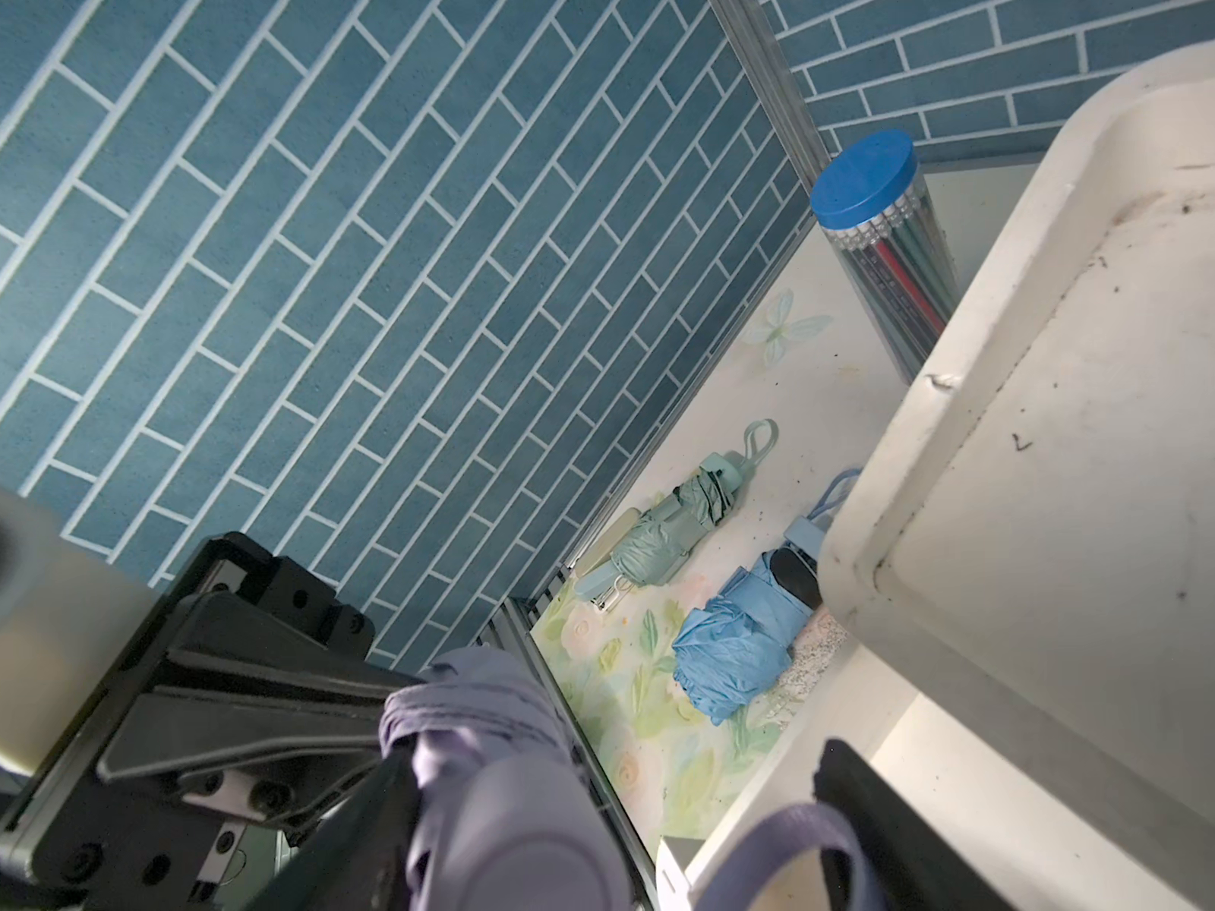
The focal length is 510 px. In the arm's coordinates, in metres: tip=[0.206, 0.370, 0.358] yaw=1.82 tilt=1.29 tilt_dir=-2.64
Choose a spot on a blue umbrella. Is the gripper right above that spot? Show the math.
Blue umbrella: pixel (736, 648)
Spot straight below the gripper: (835, 846)
Offset right in the picture ≈ -0.114 m
Offset up in the picture ≈ 0.158 m
Picture right, in the arm's axes = (cos(yaw), sin(yaw)) = (cos(1.82), sin(1.82)) = (-0.247, 0.969)
Picture up, in the arm's axes = (-sin(yaw), cos(yaw)) = (-0.969, -0.247)
Move = offset right × picture right + offset up × picture up = -0.114 × (-0.247, 0.969) + 0.158 × (-0.969, -0.247) = (-0.125, -0.149) m
Goal = tip + move = (0.206, 0.370) + (-0.125, -0.149) = (0.081, 0.221) m
Length of the move = √((-0.125)² + (-0.149)²) = 0.194 m
Lined up (within 0.02 m)? 0.194 ≥ 0.02, so no
